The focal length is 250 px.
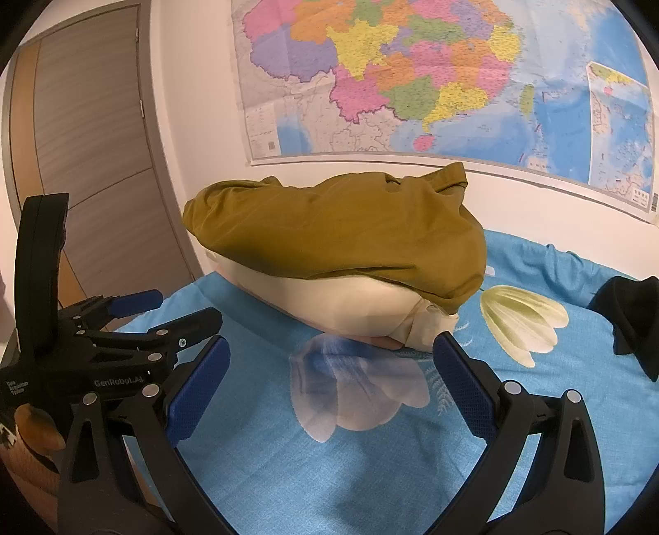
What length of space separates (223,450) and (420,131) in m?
0.398

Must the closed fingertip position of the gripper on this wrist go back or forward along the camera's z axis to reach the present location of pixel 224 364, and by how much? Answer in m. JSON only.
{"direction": "back", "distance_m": 0.034}

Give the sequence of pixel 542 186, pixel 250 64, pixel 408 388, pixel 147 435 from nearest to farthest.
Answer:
pixel 147 435
pixel 408 388
pixel 542 186
pixel 250 64

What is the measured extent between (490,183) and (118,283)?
113.5cm

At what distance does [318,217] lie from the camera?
0.739 ft

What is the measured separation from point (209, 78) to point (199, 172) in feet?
1.144

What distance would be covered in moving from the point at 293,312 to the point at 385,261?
0.350ft

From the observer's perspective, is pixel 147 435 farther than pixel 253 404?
No

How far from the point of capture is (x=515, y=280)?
25.7 centimetres

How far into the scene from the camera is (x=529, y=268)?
9.84 inches

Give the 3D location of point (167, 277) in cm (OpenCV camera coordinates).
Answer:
(-67.8, 4.0, 92.4)

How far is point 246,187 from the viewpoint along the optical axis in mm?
355

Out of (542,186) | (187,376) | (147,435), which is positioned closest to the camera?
(147,435)

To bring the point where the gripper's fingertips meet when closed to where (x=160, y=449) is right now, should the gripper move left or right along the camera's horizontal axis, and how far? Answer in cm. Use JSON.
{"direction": "left", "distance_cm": 4.3}

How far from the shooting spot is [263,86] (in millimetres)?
403

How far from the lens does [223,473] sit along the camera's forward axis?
0.125 metres

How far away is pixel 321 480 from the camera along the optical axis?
0.403 feet

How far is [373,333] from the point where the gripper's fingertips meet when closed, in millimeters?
83

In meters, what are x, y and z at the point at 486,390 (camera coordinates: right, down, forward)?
(0.050, 0.039, 0.063)

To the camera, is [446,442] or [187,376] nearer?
[187,376]

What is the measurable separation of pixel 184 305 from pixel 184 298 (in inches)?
0.70

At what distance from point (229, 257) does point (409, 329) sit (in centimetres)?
19.8

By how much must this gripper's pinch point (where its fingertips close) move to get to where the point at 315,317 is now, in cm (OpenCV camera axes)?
(-1.3, 0.7, 9.4)

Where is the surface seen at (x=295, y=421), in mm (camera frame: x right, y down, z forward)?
(-25, 114, 165)

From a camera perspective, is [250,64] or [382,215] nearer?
[382,215]

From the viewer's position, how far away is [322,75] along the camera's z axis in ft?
1.057

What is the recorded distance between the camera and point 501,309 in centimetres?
22.1
